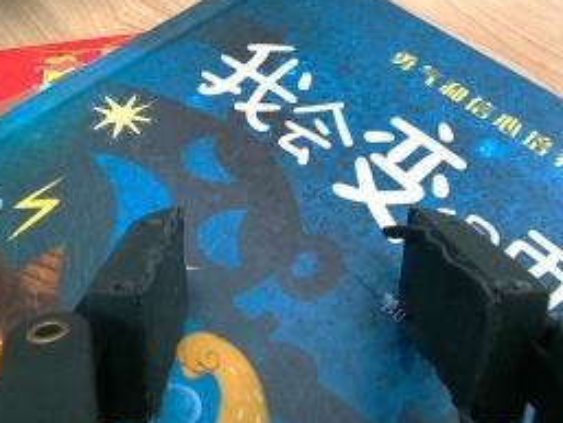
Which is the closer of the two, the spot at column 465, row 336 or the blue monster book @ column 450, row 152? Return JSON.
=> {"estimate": "spot at column 465, row 336"}
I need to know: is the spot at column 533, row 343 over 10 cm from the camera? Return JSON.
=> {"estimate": false}
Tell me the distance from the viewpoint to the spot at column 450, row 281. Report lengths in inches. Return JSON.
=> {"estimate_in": 3.0}
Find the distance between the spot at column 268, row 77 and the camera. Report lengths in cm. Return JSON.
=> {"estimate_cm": 14.7}
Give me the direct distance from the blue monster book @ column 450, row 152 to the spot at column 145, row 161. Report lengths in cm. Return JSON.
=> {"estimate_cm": 8.4}
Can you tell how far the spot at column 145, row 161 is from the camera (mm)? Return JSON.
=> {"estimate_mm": 128}
